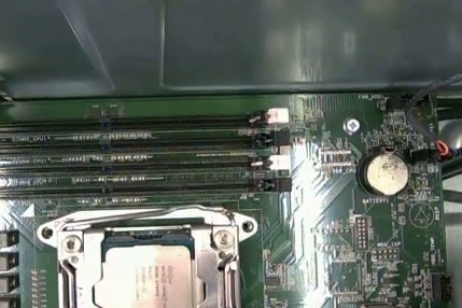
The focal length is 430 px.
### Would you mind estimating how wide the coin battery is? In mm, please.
24 mm.

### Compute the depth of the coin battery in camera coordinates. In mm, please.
199 mm.

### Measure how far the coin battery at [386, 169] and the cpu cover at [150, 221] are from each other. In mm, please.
113 mm.

